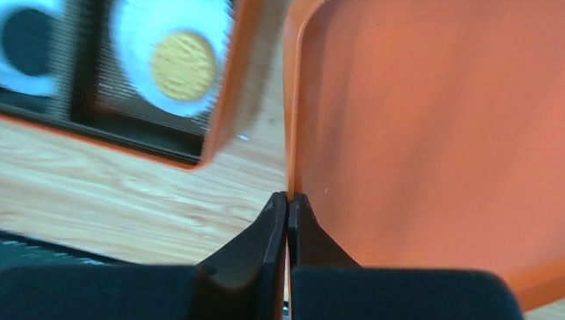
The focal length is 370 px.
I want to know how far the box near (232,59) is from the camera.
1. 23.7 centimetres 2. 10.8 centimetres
1. 23.7 centimetres

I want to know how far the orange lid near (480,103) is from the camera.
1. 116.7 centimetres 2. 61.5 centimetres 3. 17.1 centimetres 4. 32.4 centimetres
3. 17.1 centimetres

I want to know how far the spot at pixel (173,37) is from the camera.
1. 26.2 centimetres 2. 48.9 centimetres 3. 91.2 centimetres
1. 26.2 centimetres

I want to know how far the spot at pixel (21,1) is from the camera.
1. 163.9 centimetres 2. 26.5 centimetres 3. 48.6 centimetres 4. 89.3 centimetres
2. 26.5 centimetres

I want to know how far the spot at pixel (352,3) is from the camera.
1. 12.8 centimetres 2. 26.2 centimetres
1. 12.8 centimetres

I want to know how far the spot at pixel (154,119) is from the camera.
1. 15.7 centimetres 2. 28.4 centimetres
2. 28.4 centimetres

